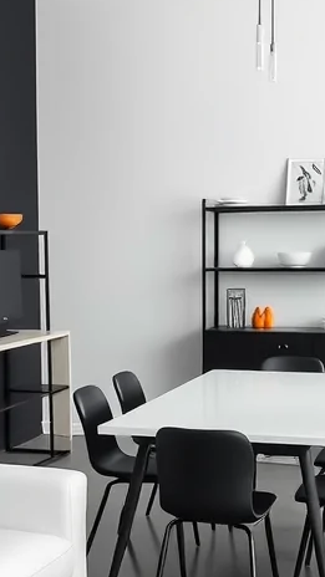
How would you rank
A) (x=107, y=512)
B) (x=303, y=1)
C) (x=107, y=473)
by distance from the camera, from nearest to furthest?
(x=107, y=473)
(x=107, y=512)
(x=303, y=1)

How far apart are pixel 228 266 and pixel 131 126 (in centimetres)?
127

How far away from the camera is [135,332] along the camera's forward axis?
7587 millimetres

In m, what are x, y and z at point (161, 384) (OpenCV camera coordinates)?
(-0.01, 0.71, 7.56)

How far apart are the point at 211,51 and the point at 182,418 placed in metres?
3.95

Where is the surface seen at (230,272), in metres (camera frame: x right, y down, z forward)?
(0.49, -0.11, 7.38)

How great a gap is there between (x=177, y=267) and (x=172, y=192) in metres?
0.55

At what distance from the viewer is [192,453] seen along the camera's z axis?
144 inches

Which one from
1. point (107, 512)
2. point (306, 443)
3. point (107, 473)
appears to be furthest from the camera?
point (107, 512)

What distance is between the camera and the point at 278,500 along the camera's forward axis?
223 inches

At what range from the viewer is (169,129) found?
7.47 m

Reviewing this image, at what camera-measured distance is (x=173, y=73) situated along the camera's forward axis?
7.43m

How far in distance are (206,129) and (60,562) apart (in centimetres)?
467

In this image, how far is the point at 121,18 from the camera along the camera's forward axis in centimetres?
750

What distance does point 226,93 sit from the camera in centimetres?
735

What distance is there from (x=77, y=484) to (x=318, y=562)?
100 cm

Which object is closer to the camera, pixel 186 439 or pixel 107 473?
pixel 186 439

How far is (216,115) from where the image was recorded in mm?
7383

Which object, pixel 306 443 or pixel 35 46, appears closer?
pixel 306 443

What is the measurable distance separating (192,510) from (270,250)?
12.3 ft

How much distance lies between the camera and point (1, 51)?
7058mm

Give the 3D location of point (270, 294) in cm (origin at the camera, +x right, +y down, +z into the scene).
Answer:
(76, 4, 730)
